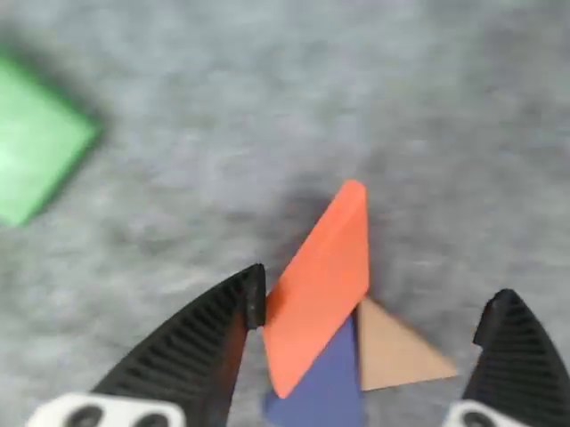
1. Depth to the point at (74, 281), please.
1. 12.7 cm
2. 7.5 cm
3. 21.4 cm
1.
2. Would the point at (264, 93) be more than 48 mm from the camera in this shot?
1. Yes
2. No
1.
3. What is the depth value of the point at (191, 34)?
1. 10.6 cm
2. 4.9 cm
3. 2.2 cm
1.
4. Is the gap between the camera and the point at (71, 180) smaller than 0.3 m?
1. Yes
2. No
1.
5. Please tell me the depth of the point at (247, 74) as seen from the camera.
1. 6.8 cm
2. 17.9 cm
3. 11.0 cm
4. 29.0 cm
3.
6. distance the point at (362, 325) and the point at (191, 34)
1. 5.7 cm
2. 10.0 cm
2.
